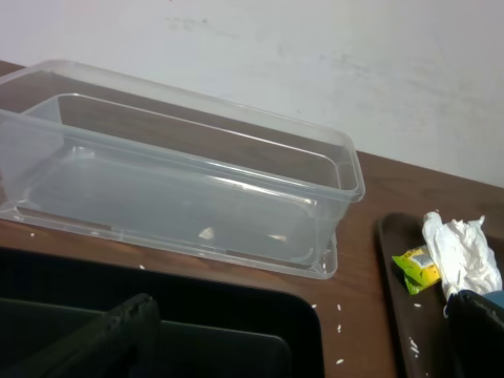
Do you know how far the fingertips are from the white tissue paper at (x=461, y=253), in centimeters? 31.6
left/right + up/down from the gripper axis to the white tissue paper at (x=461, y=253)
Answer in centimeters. 16.9 to the right; 14.7 down
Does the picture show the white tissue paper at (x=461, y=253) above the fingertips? yes
